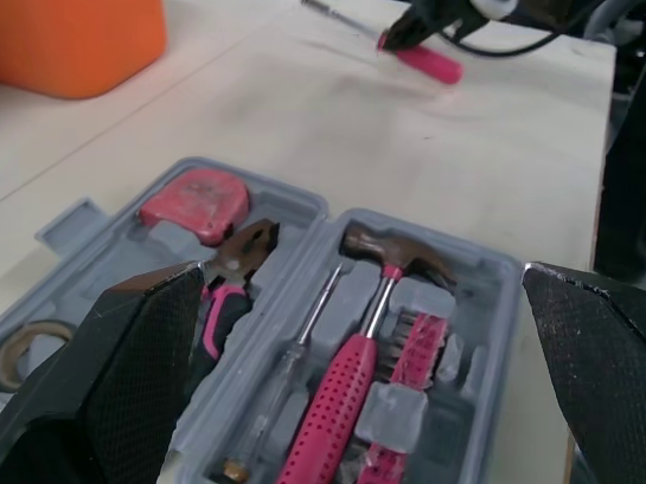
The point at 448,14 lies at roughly 378 millimeters from the camera.
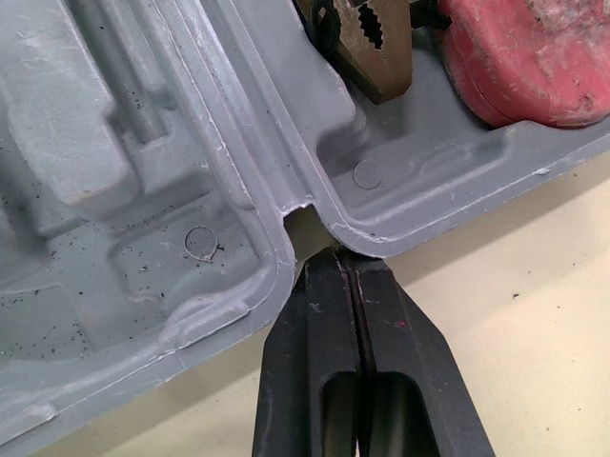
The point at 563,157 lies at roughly 91 millimeters from the camera.
